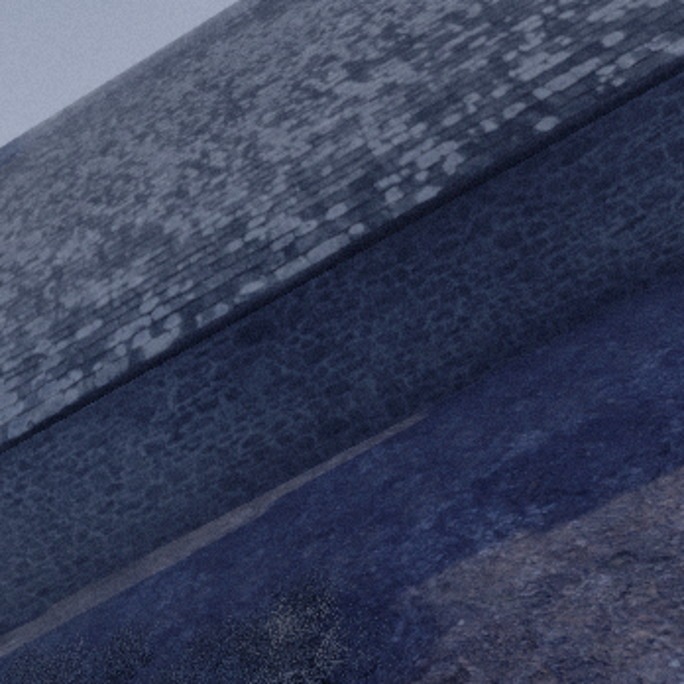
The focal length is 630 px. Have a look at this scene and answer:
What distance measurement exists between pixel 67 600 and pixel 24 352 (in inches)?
170

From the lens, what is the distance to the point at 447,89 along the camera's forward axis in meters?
10.7

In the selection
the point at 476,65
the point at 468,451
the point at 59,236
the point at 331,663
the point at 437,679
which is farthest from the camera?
the point at 59,236

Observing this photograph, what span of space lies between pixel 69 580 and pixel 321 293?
6.53m

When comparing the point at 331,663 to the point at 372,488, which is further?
the point at 372,488

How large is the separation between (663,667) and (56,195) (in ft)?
43.7

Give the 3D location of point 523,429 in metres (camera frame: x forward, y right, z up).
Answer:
(7.95, 2.18, -1.05)

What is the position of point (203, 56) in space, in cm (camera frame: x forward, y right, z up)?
(1453, -333, 685)

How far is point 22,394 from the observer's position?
405 inches

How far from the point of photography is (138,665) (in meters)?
6.85

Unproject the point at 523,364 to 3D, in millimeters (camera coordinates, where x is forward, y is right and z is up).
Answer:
(9935, 2735, -323)

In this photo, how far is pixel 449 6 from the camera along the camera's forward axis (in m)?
12.1

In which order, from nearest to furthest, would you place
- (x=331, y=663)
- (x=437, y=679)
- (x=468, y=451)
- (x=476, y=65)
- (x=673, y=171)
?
1. (x=437, y=679)
2. (x=331, y=663)
3. (x=468, y=451)
4. (x=673, y=171)
5. (x=476, y=65)

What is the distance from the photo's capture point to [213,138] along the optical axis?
12.3 metres

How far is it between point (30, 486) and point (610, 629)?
29.7 ft

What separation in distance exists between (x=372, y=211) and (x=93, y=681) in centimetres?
741

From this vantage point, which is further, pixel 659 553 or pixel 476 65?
pixel 476 65

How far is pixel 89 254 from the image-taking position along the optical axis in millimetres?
11666

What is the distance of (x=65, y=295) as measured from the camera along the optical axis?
1127cm

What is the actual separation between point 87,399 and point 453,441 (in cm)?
570

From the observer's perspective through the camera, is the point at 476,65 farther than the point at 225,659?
Yes

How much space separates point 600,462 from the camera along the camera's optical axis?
6489mm

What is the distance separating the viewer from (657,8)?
10.1m
